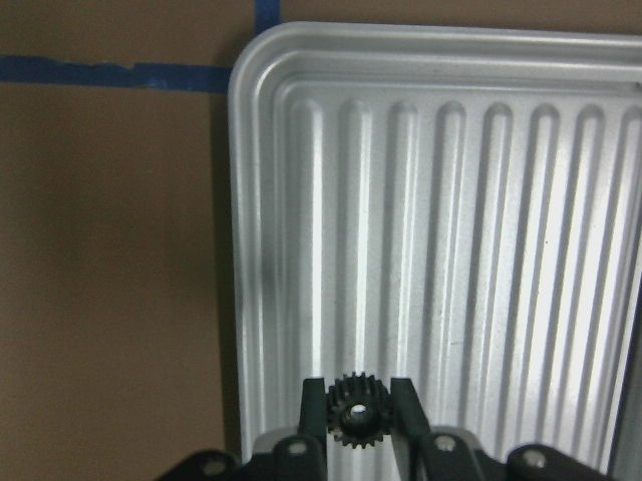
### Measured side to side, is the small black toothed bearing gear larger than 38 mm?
no

